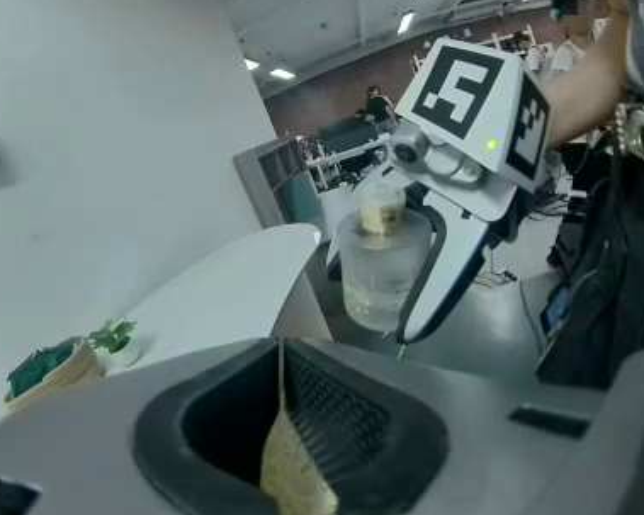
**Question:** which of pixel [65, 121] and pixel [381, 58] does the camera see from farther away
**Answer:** pixel [381, 58]

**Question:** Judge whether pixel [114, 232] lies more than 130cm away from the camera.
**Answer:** no

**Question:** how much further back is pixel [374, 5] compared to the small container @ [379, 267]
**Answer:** 282cm

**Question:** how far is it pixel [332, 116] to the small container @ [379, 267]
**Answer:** 565cm

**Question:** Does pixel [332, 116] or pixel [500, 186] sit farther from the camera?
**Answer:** pixel [332, 116]

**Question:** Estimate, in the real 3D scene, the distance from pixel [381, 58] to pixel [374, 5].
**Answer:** 162cm

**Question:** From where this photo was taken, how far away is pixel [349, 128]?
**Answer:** 359cm

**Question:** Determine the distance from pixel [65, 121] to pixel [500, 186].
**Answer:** 100cm

